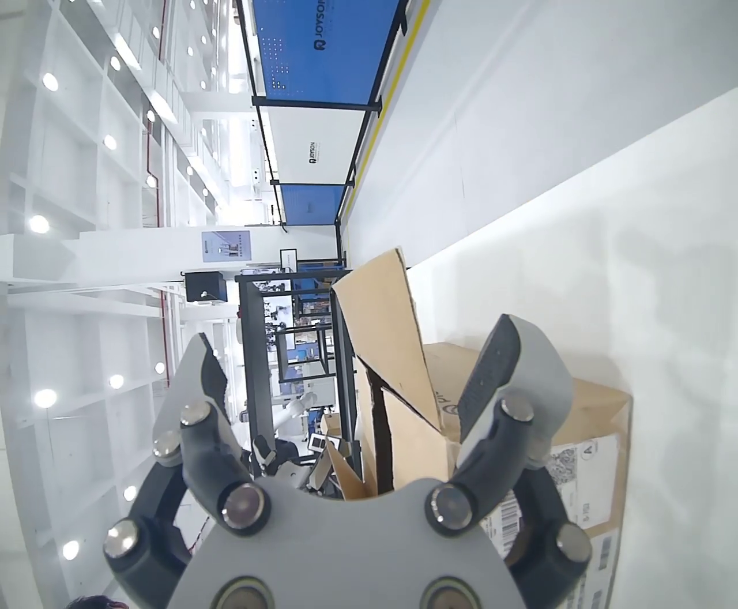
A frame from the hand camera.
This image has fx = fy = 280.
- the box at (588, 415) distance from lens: 19 cm.
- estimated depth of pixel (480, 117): 118 cm.
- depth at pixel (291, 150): 290 cm.
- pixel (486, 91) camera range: 113 cm.
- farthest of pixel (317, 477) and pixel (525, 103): Pixel (525, 103).
